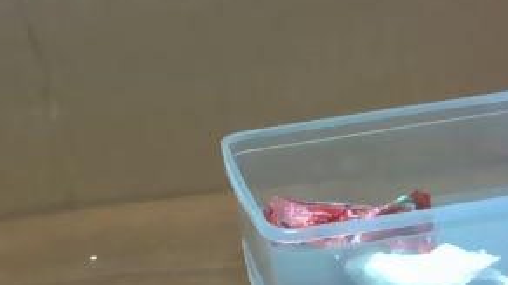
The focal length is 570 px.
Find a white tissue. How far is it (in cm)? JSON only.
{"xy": [409, 277], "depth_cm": 33.5}
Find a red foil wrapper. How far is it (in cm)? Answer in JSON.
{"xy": [289, 212], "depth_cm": 39.4}
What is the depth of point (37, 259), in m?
0.548
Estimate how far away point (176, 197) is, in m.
0.637
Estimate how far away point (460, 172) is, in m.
0.507
